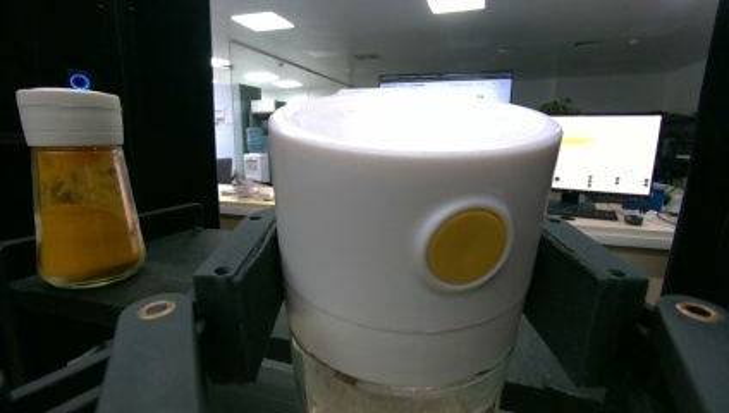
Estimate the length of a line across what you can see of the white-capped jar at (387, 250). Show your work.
Physical size: about 4.9 cm
Endpoints: (281, 250), (535, 250)
Apparent size = 535 - 281 = 254 px
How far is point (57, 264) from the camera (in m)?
0.219
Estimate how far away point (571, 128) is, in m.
1.717
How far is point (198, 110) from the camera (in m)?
1.219
